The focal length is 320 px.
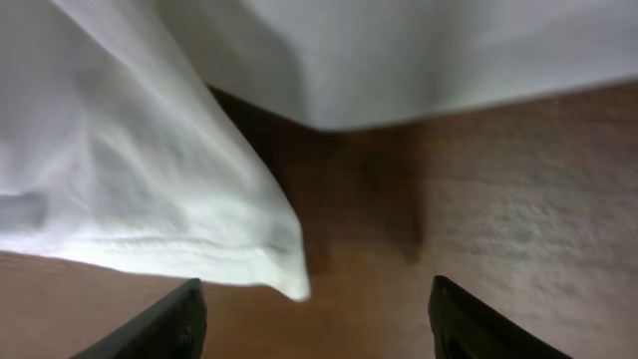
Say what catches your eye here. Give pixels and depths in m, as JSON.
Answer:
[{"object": "shirt", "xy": [150, 189], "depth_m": 0.105}]

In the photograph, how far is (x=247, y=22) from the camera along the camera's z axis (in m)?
0.080

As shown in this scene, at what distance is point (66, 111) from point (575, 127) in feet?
0.464

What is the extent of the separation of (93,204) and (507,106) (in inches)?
5.09

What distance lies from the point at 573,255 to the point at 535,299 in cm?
1.9

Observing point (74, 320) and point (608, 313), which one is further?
point (74, 320)

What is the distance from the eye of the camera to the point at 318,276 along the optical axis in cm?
11.5

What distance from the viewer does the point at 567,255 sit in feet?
0.309

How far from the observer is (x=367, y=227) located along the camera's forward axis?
0.102 m

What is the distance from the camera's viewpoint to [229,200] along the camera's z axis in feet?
0.337

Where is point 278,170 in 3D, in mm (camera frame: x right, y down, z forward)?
(-13, -3, 98)

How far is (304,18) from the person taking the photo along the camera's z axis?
0.077 meters

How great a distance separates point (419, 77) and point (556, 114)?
34 mm

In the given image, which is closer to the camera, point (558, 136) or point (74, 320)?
point (558, 136)

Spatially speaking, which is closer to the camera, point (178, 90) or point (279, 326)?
point (178, 90)

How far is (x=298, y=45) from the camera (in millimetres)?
80

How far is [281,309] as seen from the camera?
0.126 m

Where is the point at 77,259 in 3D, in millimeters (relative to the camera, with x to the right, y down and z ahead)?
(-94, 30, 123)
